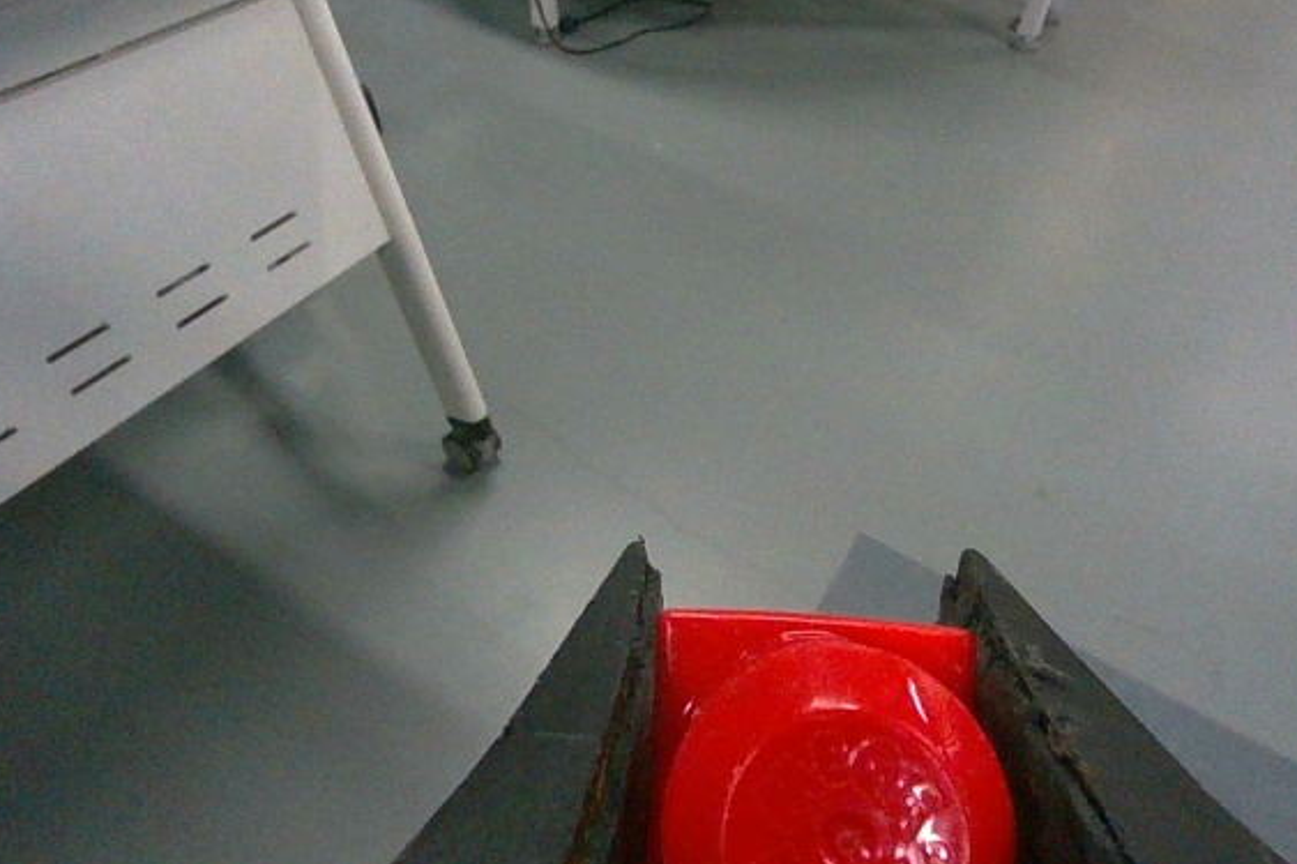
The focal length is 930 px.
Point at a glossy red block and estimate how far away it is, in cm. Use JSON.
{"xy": [821, 772], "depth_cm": 6.8}
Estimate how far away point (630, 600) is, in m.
0.084
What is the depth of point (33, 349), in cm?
69.2
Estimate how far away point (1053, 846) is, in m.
0.074
